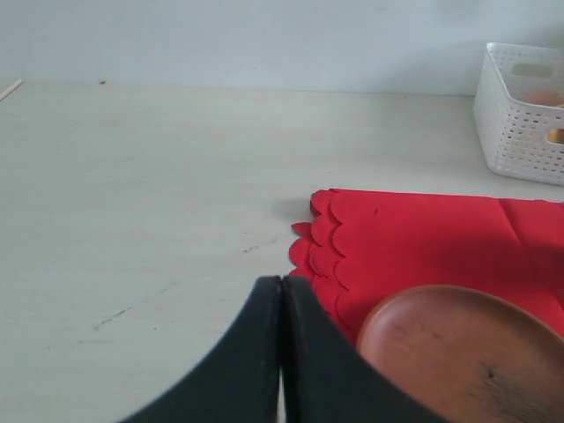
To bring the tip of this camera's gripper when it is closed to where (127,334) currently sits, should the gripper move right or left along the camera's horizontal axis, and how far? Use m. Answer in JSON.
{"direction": "left", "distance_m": 0.106}

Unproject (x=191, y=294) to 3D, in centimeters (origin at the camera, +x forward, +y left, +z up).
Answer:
(32.7, 6.7, -7.7)

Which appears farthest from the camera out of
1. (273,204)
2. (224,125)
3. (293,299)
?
(224,125)

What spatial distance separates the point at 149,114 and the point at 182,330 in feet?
1.120

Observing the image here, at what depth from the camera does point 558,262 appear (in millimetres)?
367

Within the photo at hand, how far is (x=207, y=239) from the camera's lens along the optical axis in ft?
1.235

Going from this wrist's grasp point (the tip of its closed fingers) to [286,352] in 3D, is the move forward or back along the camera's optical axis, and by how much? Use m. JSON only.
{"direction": "back", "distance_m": 0.022}

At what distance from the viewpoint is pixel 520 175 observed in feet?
1.539

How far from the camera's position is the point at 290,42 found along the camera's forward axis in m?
0.596

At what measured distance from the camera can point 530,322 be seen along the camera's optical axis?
291 millimetres

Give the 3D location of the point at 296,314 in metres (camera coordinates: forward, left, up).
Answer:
(0.093, -0.003, -0.026)

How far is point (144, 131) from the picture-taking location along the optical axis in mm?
523

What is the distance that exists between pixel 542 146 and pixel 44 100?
23.53 inches

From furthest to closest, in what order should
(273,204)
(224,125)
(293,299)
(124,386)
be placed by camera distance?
(224,125) > (273,204) > (124,386) > (293,299)

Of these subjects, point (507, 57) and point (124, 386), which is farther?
point (507, 57)

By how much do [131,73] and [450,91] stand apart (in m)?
0.462

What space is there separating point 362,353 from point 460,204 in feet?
0.696

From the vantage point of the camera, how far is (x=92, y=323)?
0.997ft

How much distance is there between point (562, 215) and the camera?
415mm

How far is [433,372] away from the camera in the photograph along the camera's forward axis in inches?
10.82

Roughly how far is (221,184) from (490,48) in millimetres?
404

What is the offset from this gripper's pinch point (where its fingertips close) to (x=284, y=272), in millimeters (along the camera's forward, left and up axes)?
(228, -1, -33)

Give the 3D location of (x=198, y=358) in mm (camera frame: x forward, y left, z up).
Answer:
(285, 53, -109)

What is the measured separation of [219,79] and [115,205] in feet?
0.948

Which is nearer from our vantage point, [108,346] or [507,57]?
[108,346]

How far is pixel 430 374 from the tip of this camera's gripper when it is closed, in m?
0.197

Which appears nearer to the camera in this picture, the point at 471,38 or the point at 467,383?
the point at 467,383
